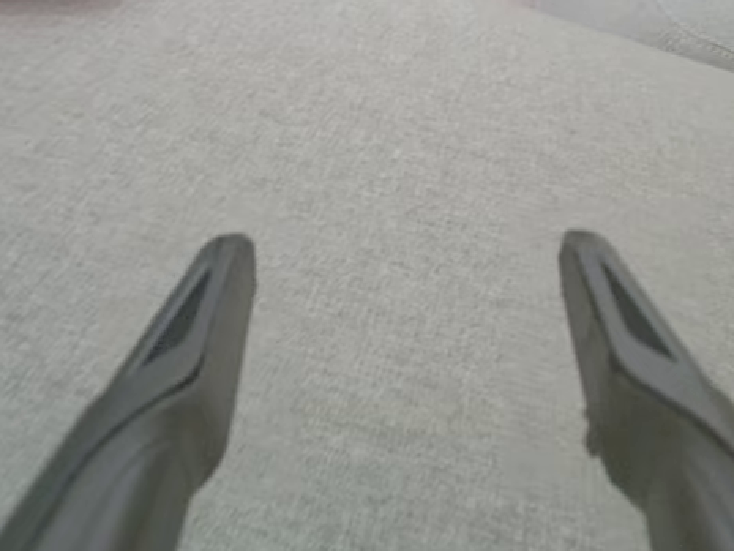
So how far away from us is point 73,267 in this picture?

about 20.2 cm

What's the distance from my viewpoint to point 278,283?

about 21.1 cm

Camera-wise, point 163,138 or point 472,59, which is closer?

point 163,138

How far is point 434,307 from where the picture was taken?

about 21.5 cm

